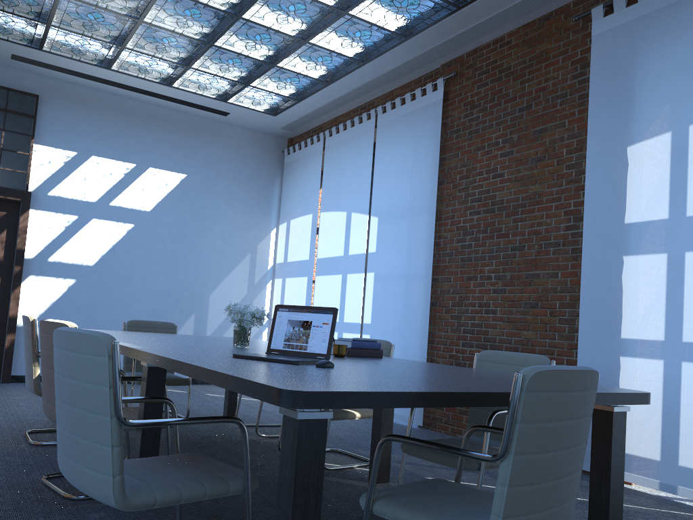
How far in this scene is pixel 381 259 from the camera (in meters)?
7.16

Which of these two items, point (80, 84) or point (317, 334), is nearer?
point (317, 334)

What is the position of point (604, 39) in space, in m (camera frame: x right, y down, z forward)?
(2.10, -1.99, 4.88)

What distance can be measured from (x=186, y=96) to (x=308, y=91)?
5.81 ft

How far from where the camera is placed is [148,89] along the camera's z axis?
8098mm

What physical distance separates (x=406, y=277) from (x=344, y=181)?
6.54 feet

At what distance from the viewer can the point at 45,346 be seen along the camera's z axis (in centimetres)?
332

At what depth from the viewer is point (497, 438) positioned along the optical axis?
11.4 ft

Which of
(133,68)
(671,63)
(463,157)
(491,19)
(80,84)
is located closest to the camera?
(671,63)

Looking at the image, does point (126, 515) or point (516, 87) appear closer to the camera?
point (126, 515)

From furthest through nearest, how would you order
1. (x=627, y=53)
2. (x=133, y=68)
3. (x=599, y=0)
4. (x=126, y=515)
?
(x=133, y=68), (x=599, y=0), (x=627, y=53), (x=126, y=515)

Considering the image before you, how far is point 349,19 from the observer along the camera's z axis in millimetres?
5897

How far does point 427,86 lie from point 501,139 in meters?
1.36

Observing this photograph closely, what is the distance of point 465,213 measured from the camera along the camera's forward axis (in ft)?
20.2

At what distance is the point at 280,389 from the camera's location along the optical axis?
168 centimetres

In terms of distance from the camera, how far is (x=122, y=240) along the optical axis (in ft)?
27.4

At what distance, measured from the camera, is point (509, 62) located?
19.1 feet

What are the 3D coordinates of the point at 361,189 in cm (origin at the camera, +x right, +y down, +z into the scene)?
(19, -120, 768)

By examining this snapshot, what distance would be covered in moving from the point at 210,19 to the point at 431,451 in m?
5.00

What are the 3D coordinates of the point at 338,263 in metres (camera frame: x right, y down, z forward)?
(-0.10, -0.27, 7.96)

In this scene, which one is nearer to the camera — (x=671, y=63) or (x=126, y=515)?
(x=126, y=515)

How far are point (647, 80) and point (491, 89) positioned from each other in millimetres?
1745

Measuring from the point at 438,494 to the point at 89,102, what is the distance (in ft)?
25.5
